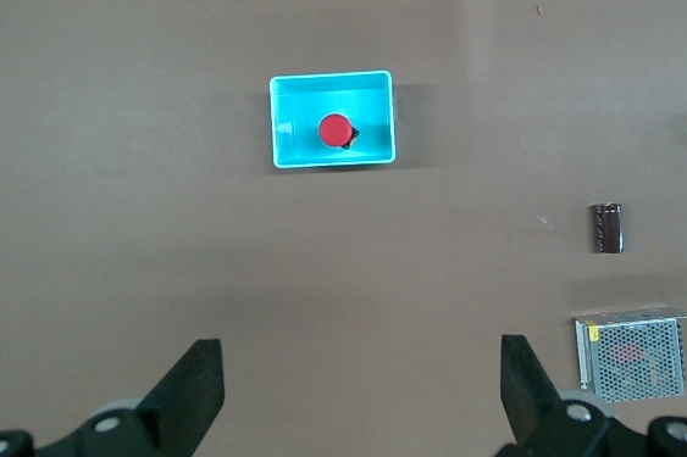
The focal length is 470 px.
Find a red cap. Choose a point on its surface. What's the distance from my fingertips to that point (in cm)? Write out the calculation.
Where the fingertips would meet: pixel (364, 348), depth ~ 16.4 cm
Red cap: pixel (334, 131), depth ~ 54.4 cm
Ahead = object depth - fingertip depth = 54.4 - 16.4 = 38.0 cm
Right of the fingertips ~ -5.8 cm
Down from the fingertips ~ -10.7 cm
Straight-line distance = sqrt(ahead**2 + right**2 + down**2) = sqrt(38.0**2 + (-5.8)**2 + (-10.7)**2) = 39.9 cm
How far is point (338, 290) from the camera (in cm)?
62.8
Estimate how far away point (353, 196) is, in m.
0.626
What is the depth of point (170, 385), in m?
0.120
